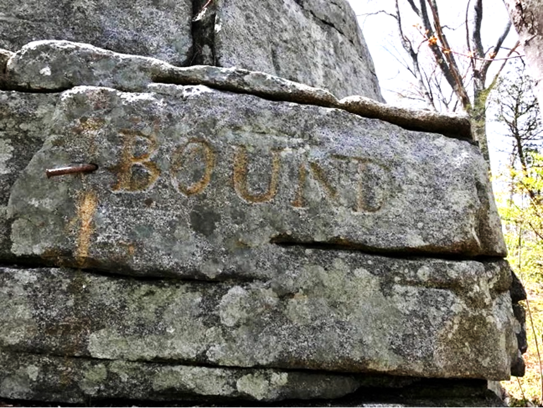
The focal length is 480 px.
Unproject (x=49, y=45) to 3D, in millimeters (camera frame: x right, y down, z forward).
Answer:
(-1012, -721, 2180)

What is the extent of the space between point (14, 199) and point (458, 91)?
8.06 meters

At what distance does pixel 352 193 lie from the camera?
229cm

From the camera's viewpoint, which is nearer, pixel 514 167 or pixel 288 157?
pixel 288 157

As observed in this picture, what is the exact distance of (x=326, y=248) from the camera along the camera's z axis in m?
2.19

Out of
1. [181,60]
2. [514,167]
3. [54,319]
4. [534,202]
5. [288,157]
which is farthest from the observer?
[514,167]

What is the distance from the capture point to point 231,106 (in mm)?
2240

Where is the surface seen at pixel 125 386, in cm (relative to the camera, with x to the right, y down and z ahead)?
(-57, 72, 189)

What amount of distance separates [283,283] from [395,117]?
108 cm

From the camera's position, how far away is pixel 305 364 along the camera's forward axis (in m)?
2.01

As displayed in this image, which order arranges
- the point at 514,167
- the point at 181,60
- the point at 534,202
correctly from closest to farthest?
the point at 181,60, the point at 534,202, the point at 514,167

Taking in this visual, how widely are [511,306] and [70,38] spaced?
111 inches

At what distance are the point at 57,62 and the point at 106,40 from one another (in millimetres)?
751

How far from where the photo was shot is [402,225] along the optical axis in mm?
2273

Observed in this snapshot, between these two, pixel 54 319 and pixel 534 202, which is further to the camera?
pixel 534 202

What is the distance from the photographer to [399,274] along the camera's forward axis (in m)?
2.19

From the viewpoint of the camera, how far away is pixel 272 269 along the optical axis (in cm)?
209

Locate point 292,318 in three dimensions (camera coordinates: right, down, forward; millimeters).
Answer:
(88, 489, 2051)

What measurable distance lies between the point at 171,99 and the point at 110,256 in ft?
2.50

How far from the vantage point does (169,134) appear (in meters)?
2.16

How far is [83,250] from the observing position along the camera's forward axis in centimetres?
197

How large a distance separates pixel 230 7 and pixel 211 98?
1.16 metres

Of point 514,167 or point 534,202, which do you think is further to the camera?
point 514,167
